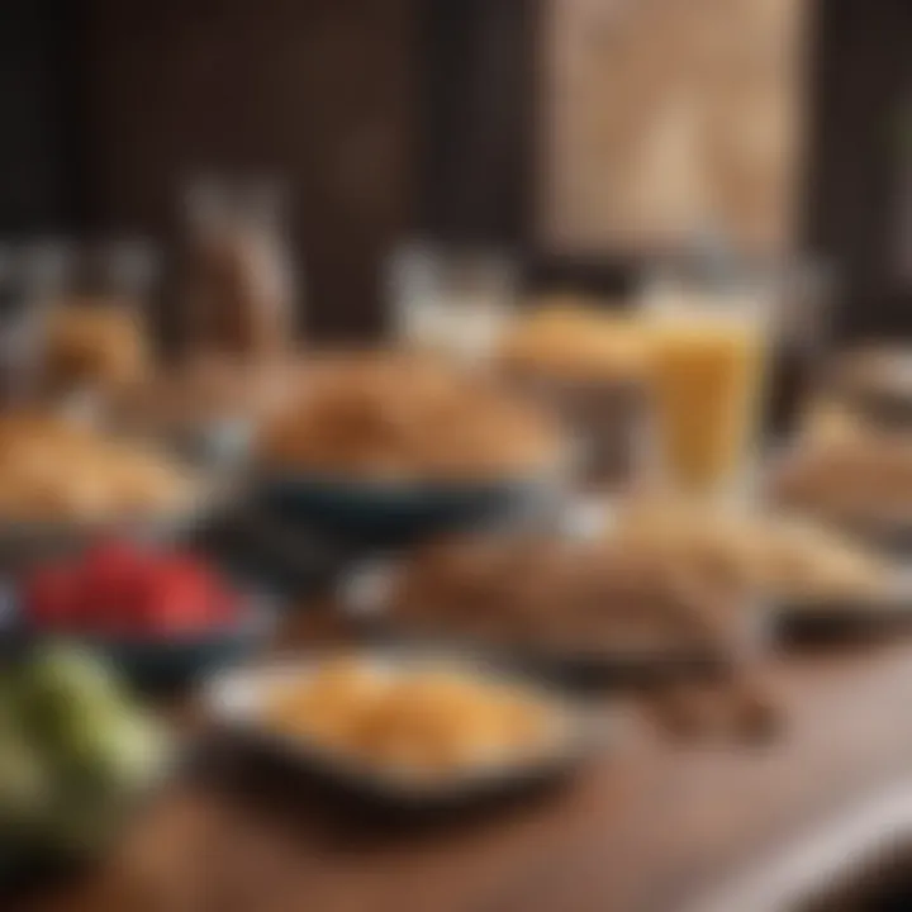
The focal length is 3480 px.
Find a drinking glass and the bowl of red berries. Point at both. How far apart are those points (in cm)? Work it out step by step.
Drinking glass: at (706, 380), depth ≈ 239.9 cm
Bowl of red berries: at (145, 611), depth ≈ 182.7 cm
Offset across the image ≈ 36.1 cm
Depth offset = 239.9 - 182.7 = 57.2 cm
Straight-line distance = √(offset across the image² + depth offset²) = √(36.1² + 57.2²) = 67.6 cm
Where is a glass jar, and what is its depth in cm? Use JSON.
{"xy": [237, 271], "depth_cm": 261.4}
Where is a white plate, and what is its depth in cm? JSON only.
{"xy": [402, 785], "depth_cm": 164.6}
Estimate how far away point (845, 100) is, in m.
3.351
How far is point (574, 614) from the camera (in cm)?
188.2
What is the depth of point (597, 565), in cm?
193.0
